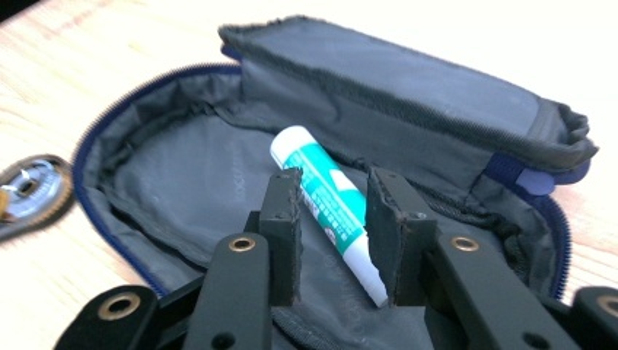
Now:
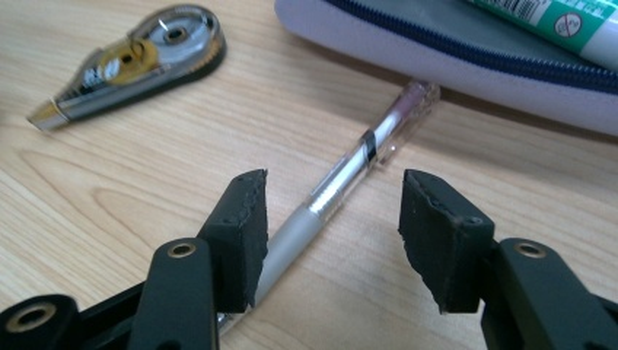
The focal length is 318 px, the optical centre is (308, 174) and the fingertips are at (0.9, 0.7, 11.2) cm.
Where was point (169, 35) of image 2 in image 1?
[21, 189]
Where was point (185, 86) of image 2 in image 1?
[29, 234]
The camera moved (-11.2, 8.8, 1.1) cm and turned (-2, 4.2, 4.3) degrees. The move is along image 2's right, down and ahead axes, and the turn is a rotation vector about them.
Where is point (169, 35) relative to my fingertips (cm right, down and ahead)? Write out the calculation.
Same point in image 1: (21, 189)
Lens distortion: small
With the camera's turn undone = (21, 189) rotated by (2, -4.2, -4.3) degrees = (-22, 202)
Disparity in x = -22 - 169 = -191 px
Pixels from centre = -22 - 308 = -330 px
Depth = (focal length × move right - pixels from centre × move ahead) / disparity = (318 × (-11.2) - (-330) × 1.1) / (-191) = (-3561.6 - (-363)) / (-191) = -3198.6 / (-191) = 16.7 cm
Right of the camera = (x - centre x) × depth / focal length = (169 - 308) × 16.7 / 318 = -7.3 cm
Down from the camera = (y - centre y) × depth / focal length = (35 - 174) × 16.7 / 318 = -7.3 cm
Offset = (right, down, depth) - fingertips = (-7.3, -7.3, 16.7) - (0.9, 0.7, 11.2) = (-8.2, -8.0, 5.5) cm
Is that point where the fingertips would close? no
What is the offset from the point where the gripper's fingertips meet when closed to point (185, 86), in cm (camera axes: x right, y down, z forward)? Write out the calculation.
Same point in image 1: (29, 234)
Lens distortion: small
With the camera's turn undone = (29, 234) rotated by (2, -4.2, -4.3) degrees = (-7, 249)
Disparity in x = -7 - 185 = -192 px
Pixels from centre = -7 - 308 = -315 px
Depth = (focal length × move right - pixels from centre × move ahead) / disparity = (318 × (-11.2) - (-315) × 1.1) / (-192) = (-3561.6 - (-346.5)) / (-192) = -3215.1 / (-192) = 16.7 cm
Right of the camera = (x - centre x) × depth / focal length = (185 - 308) × 16.7 / 318 = -6.5 cm
Down from the camera = (y - centre y) × depth / focal length = (86 - 174) × 16.7 / 318 = -4.6 cm
Offset = (right, down, depth) - fingertips = (-6.5, -4.6, 16.7) - (0.9, 0.7, 11.2) = (-7.4, -5.3, 5.5) cm
Is that point where the fingertips would close? no
